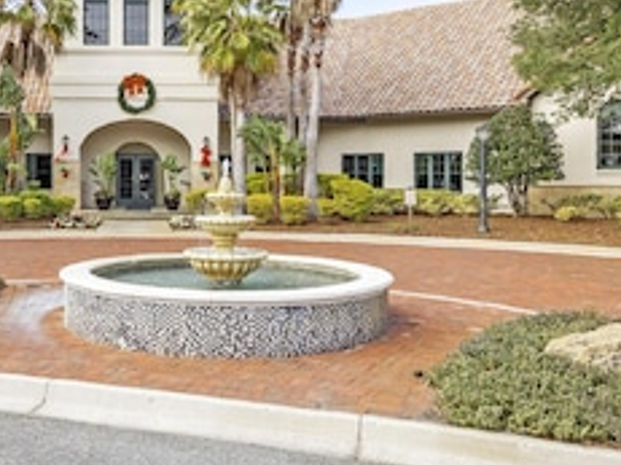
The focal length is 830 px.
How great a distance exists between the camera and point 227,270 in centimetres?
968

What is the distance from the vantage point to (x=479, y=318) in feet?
35.6

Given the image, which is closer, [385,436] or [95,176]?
[385,436]

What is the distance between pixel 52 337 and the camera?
8.65 meters

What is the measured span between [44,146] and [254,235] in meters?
10.9

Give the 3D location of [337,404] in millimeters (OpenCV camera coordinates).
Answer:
(164, 1281, 6771)

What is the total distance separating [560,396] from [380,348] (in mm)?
2490

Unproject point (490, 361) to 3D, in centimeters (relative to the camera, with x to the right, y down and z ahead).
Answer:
(145, 103, 754)

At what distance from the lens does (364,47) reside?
31.7m

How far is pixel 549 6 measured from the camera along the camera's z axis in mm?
20872

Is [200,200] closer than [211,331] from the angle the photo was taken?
No

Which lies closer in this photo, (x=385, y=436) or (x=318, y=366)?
(x=385, y=436)

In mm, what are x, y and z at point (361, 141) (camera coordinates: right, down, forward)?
(1687, -3259, 29567)

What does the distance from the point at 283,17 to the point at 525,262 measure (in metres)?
11.4

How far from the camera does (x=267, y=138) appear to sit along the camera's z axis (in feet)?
81.7

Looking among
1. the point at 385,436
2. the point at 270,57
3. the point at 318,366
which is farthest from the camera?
the point at 270,57

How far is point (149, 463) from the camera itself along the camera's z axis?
18.5 feet

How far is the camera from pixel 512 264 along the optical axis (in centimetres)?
1705

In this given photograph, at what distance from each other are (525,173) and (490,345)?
17195mm

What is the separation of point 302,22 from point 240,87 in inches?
104

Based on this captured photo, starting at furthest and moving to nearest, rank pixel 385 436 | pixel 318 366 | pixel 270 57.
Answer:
pixel 270 57 > pixel 318 366 > pixel 385 436

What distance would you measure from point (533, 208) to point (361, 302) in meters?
18.8

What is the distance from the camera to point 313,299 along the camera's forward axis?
8.24 metres
